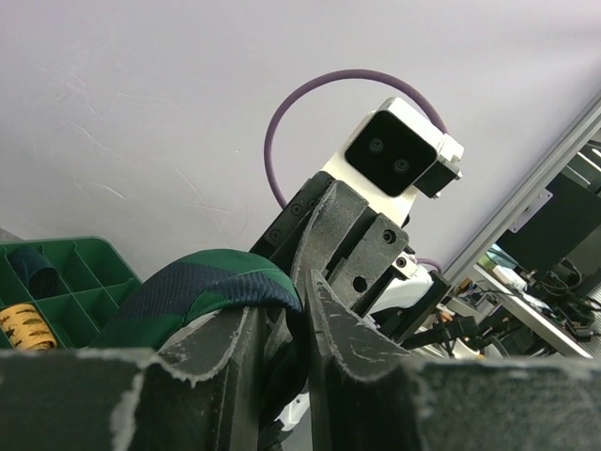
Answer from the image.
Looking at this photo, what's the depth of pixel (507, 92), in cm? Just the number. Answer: 71.6
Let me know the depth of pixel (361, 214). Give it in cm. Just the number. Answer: 21.2
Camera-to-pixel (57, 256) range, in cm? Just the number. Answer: 70.9
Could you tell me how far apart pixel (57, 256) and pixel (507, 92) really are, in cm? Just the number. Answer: 84.6
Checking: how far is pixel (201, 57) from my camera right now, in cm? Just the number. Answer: 69.6
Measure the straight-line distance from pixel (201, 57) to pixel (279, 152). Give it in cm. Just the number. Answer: 21.2
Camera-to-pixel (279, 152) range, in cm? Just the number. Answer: 75.6
